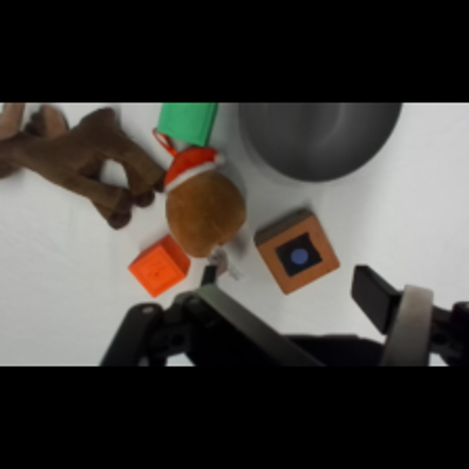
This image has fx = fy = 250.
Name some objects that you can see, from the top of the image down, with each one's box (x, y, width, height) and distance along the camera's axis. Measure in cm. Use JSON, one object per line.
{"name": "dark gray bowl", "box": [241, 103, 161, 79], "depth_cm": 33.7}
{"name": "brown stuffed animal", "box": [0, 103, 165, 125], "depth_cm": 29.3}
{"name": "green block", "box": [157, 103, 61, 44], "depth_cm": 28.8}
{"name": "brown stuffed animal", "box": [165, 147, 82, 111], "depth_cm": 28.7}
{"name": "wooden block", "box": [255, 209, 84, 86], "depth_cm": 34.6}
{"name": "orange cube", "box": [130, 234, 61, 63], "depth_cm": 33.7}

